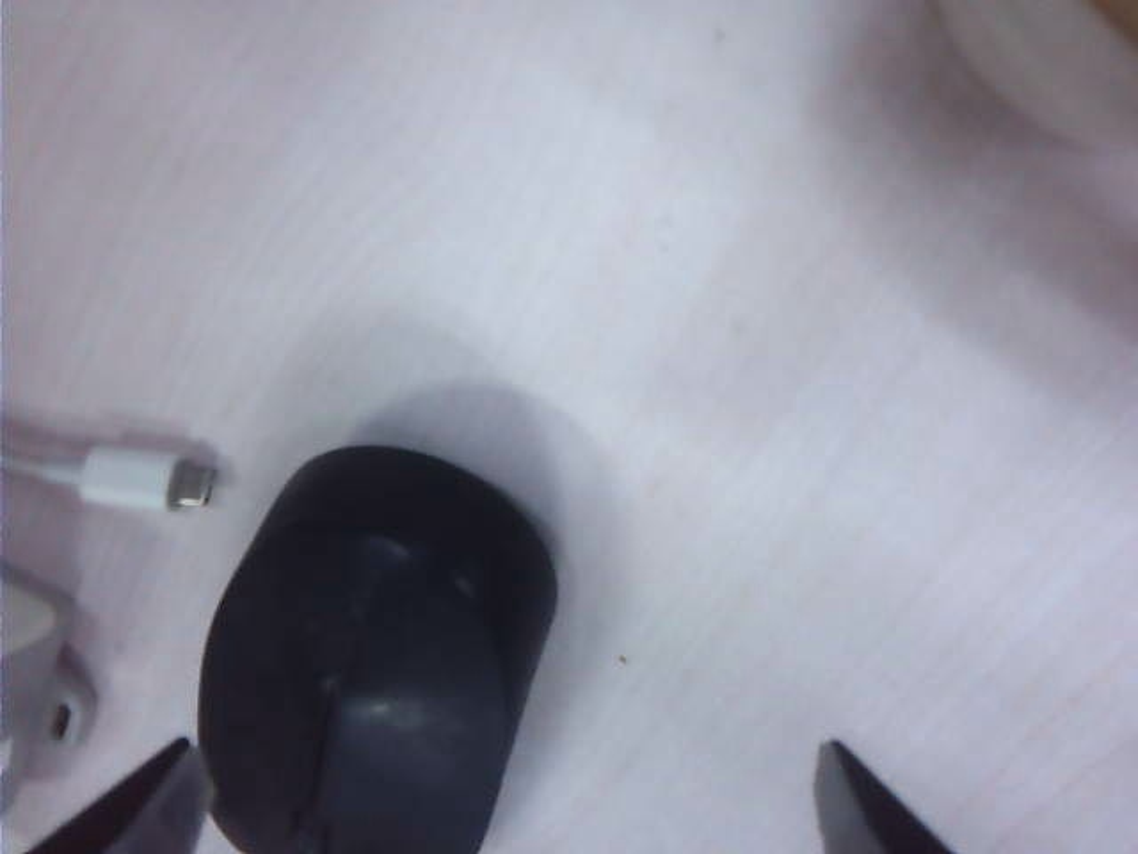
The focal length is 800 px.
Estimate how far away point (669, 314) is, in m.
0.154
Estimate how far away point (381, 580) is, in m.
0.138
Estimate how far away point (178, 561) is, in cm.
18.2
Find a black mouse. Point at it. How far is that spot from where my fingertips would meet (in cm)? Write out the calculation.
Where the fingertips would meet: at (505, 752), depth ≈ 9.5 cm
Black mouse: at (384, 612), depth ≈ 13.8 cm
Forward = object depth − fingertip depth = 13.8 − 9.5 = 4.3 cm
Right of the fingertips ≈ -2.5 cm
Down from the fingertips ≈ -0.7 cm
Straight-line distance = √(forward² + right² + down²) = √(4.3² + (-2.5)² + (-0.7)²) = 5.0 cm
